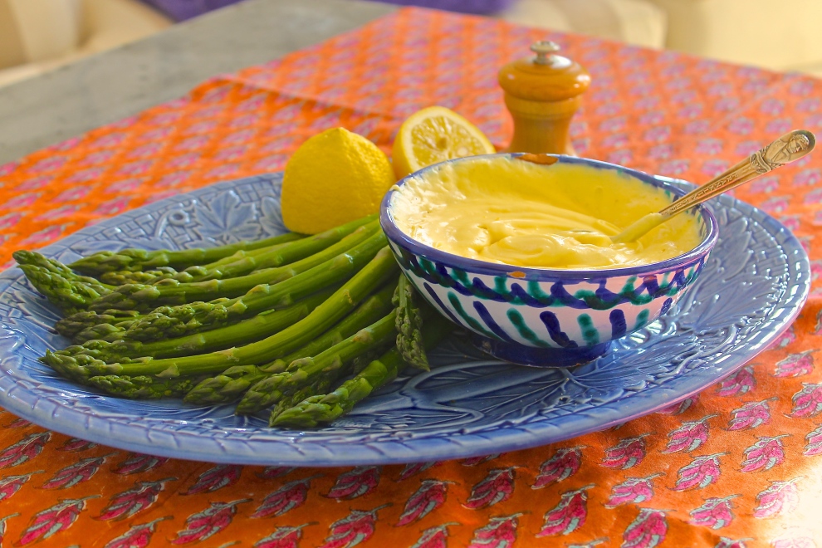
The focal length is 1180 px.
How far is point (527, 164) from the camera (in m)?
0.578
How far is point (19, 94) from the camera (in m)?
0.889
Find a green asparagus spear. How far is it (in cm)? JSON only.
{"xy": [250, 350], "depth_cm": 50.2}
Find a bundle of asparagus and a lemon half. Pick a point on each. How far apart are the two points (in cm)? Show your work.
Bundle of asparagus: pixel (240, 322), depth ≈ 52.1 cm
Lemon half: pixel (333, 181), depth ≈ 61.4 cm
Gap across the image ≈ 7.8 cm
Depth gap = 61.4 - 52.1 = 9.3 cm
Distance = √(gap across the image² + depth gap²) = √(7.8² + 9.3²) = 12.1 cm
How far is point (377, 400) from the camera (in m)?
0.500
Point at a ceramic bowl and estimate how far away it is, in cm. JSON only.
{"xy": [549, 293], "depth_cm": 47.1}
